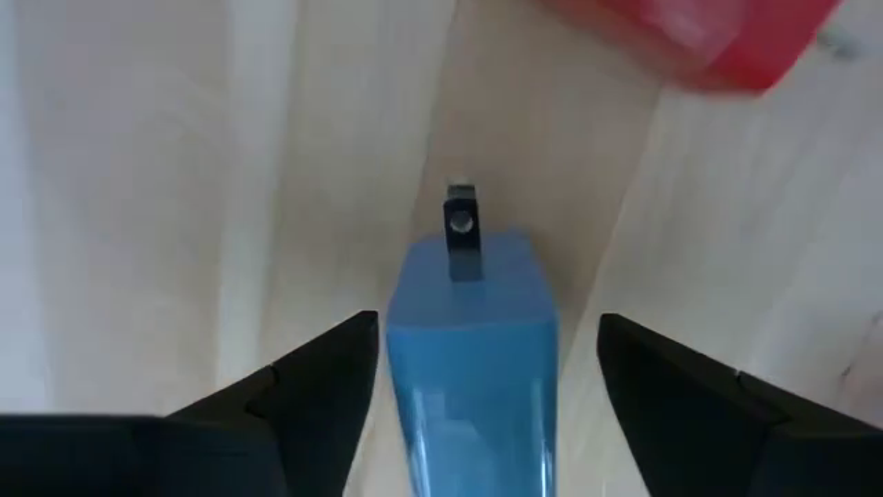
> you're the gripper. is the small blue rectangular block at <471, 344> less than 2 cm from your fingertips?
no
